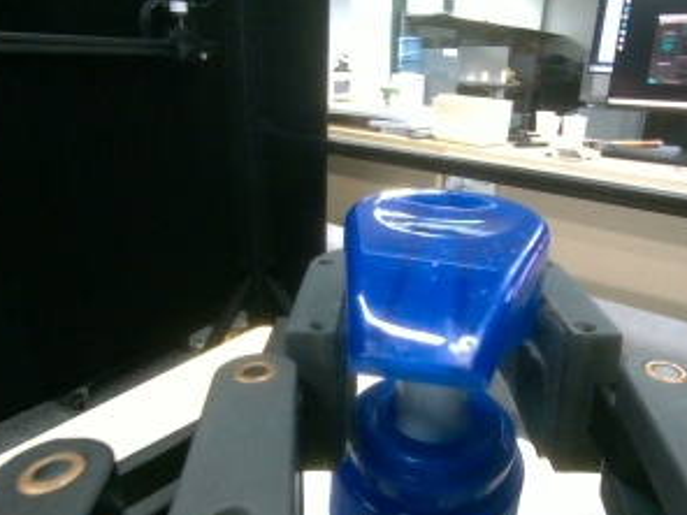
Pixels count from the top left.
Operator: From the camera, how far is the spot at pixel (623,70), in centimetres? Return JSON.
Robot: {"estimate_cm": 161.8}
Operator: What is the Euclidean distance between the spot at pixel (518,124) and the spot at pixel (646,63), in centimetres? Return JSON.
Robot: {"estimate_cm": 48.9}
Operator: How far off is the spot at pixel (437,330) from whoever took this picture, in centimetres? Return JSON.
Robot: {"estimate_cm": 7.3}
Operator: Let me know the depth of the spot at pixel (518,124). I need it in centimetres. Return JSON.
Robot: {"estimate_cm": 194.0}
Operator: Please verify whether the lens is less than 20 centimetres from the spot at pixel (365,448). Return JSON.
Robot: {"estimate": true}
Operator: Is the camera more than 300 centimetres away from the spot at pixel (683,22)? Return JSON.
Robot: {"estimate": false}
